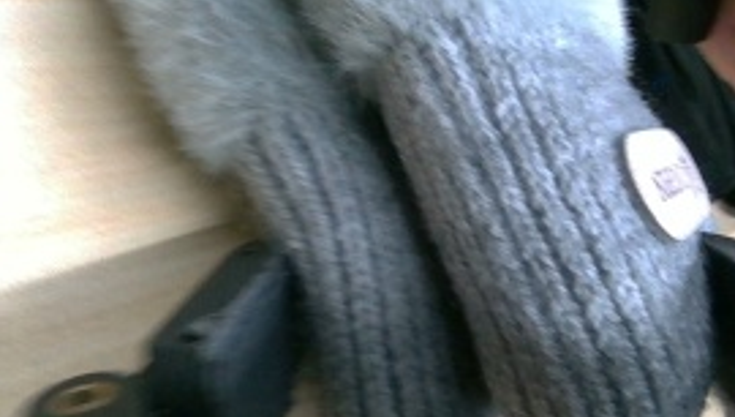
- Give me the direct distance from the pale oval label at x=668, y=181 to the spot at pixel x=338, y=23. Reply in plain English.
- The segment joining the pale oval label at x=668, y=181 and the spot at pixel x=338, y=23 has a length of 53 mm.
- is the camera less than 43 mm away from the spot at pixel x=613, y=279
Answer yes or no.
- No
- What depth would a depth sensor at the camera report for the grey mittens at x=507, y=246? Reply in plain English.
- The grey mittens at x=507, y=246 is at a depth of 75 mm.
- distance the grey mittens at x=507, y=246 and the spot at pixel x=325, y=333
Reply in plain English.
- The distance from the grey mittens at x=507, y=246 to the spot at pixel x=325, y=333 is 29 mm.
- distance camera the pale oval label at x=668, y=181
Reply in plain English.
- In this image, the depth of the pale oval label at x=668, y=181 is roughly 82 mm.
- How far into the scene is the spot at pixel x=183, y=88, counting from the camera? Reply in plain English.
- The spot at pixel x=183, y=88 is at a depth of 89 mm.
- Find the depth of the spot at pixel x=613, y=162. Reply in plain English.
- Along the camera's viewing axis, the spot at pixel x=613, y=162 is 79 mm out.
